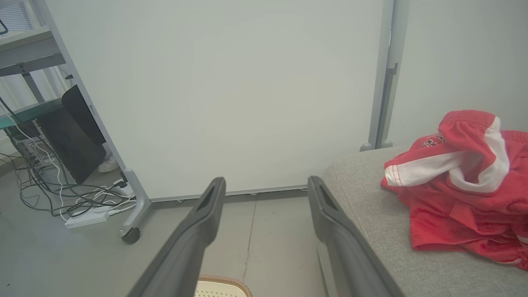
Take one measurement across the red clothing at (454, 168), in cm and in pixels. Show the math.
Actual span ≈ 16.9 cm
Endpoints: (454, 111), (454, 250)
Span in the image = 250 − 111 = 139 px
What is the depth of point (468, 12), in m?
0.537
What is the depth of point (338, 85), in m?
0.658
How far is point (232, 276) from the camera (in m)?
0.626
